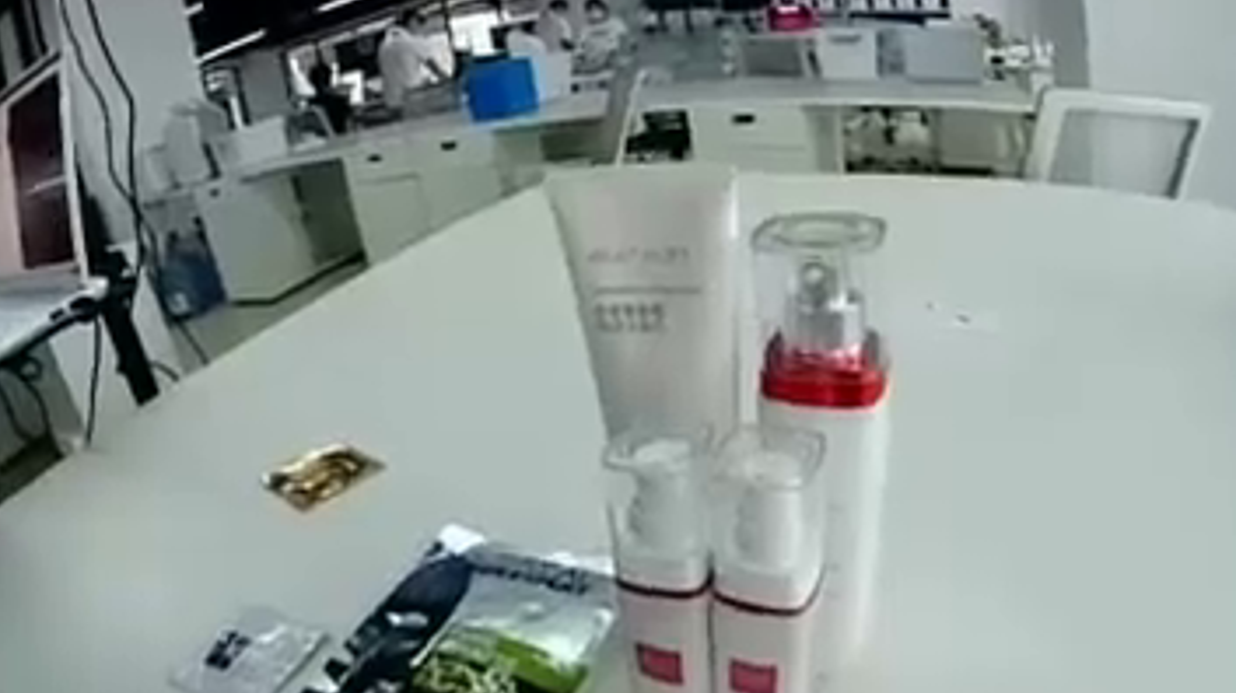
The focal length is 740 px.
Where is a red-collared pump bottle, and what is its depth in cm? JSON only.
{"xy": [824, 386], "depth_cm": 19.9}
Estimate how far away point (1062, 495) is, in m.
0.309
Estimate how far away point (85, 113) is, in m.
3.387
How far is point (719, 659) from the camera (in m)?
0.207
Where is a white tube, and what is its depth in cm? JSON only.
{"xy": [653, 246], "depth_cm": 21.3}
